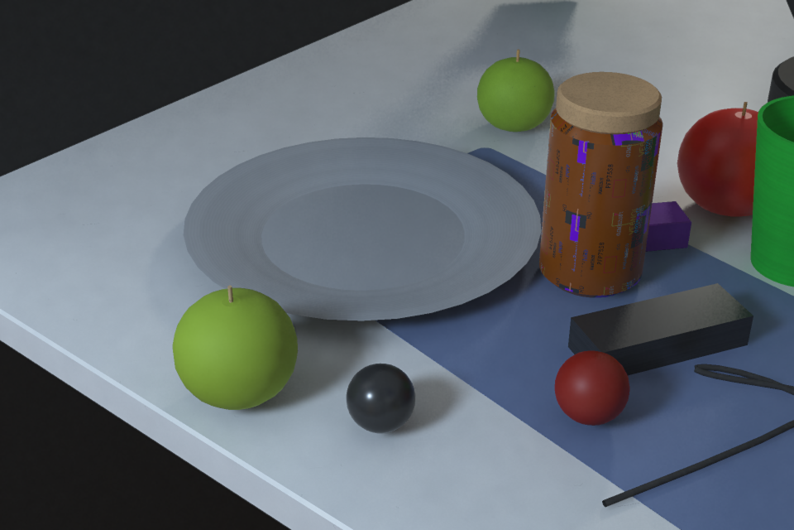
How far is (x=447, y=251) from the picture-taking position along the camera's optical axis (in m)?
0.822

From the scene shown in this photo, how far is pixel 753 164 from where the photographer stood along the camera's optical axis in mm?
821

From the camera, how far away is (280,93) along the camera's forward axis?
1.059 m

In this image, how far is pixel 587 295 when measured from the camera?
77.3 centimetres

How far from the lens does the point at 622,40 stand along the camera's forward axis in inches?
45.88

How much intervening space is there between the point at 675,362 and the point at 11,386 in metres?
0.590

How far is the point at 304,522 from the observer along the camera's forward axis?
0.626 m

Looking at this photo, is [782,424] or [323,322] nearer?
[782,424]

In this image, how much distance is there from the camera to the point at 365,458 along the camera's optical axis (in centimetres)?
64.7

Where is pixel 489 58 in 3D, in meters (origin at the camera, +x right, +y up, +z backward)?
(0.090, 0.202, -1.128)

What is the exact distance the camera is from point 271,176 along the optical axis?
89.8 centimetres

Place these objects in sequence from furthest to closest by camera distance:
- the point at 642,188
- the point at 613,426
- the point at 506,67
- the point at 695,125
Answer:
1. the point at 506,67
2. the point at 695,125
3. the point at 642,188
4. the point at 613,426

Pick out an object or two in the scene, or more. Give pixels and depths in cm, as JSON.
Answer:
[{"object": "plate", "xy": [363, 228], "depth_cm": 84.9}, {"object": "jar", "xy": [600, 183], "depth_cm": 72.6}]

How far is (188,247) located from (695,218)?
0.377 metres

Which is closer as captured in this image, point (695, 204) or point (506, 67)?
point (695, 204)

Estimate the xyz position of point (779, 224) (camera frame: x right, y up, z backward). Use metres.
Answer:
(0.255, 0.027, -0.770)

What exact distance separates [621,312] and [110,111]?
49.5cm

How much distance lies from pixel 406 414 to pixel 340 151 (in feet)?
1.095
